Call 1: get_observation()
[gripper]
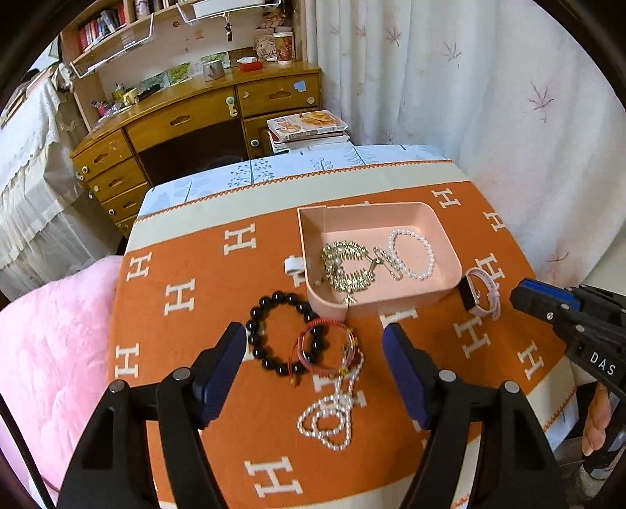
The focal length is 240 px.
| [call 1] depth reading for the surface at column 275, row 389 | 221 millimetres. |
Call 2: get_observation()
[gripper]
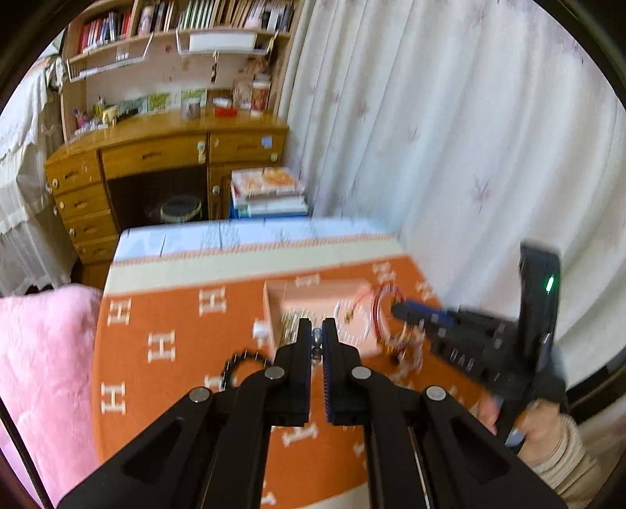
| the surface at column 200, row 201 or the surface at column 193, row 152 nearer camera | The surface at column 193, row 152. |
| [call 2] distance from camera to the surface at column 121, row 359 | 259 millimetres. |
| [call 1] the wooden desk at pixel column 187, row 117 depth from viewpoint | 743 millimetres. |
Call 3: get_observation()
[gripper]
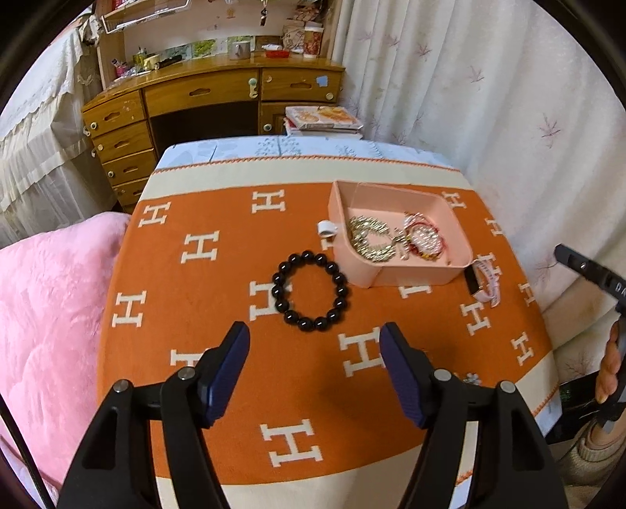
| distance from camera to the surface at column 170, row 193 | 323 millimetres. |
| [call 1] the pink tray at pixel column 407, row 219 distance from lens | 318 millimetres. |
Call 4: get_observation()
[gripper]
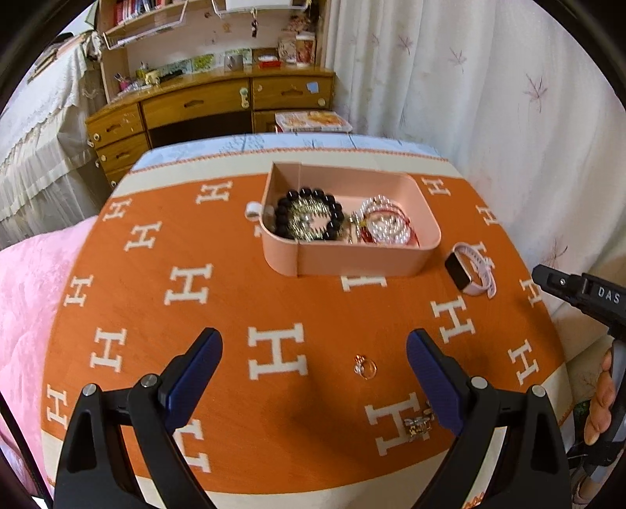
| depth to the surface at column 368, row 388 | 171 millimetres. |
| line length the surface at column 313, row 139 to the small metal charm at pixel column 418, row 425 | 479 millimetres. |
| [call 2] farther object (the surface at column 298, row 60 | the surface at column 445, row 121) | The surface at column 298, row 60. |
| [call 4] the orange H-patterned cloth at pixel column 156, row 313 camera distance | 196 millimetres. |
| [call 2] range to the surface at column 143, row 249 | 406 millimetres. |
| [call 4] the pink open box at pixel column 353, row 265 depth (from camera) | 220 millimetres. |
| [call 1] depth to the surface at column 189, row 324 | 260 millimetres. |
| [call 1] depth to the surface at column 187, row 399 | 63 millimetres. |
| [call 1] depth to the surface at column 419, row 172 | 408 millimetres. |
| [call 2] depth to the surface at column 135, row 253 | 395 millimetres. |
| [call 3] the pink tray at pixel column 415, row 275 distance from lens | 258 millimetres. |
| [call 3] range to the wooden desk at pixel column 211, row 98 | 747 millimetres. |
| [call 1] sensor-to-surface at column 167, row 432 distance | 46 millimetres. |
